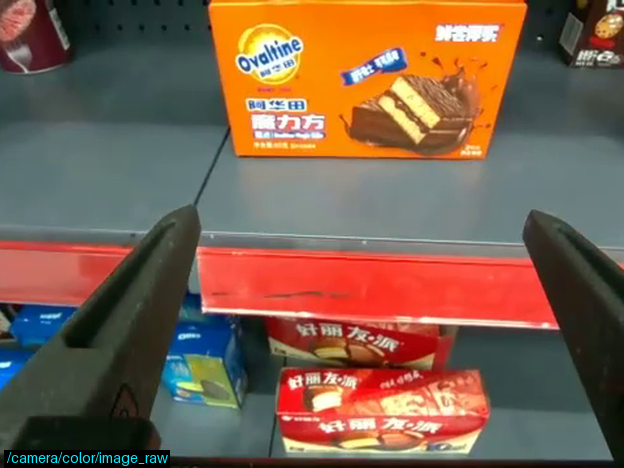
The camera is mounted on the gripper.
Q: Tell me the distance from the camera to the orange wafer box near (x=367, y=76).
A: 25.5 cm
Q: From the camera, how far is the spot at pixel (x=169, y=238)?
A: 10.5 cm
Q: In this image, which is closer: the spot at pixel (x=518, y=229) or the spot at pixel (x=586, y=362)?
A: the spot at pixel (x=586, y=362)
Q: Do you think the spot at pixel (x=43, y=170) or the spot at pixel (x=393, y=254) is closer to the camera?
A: the spot at pixel (x=393, y=254)
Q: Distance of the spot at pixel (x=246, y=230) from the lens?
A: 25.0 cm
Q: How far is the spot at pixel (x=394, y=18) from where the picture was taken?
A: 23.3 cm
